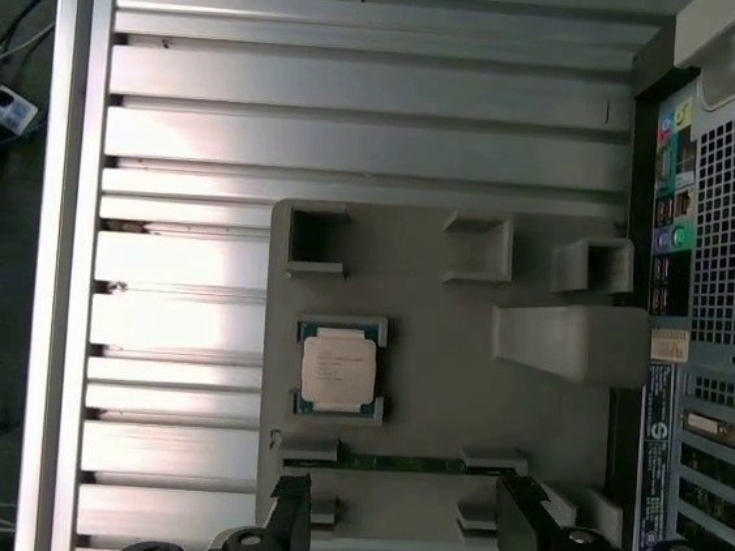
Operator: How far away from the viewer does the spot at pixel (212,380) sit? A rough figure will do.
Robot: 32 cm
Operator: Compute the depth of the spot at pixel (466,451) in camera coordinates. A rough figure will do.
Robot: 31 cm
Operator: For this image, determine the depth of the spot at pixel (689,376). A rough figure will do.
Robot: 29 cm
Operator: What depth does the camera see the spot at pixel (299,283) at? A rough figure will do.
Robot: 32 cm
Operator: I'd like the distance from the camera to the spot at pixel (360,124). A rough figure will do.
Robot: 33 cm
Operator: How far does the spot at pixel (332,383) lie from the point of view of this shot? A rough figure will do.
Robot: 30 cm
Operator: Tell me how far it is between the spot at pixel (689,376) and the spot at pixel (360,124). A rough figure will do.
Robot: 25 cm
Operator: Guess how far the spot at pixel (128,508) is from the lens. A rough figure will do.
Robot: 32 cm
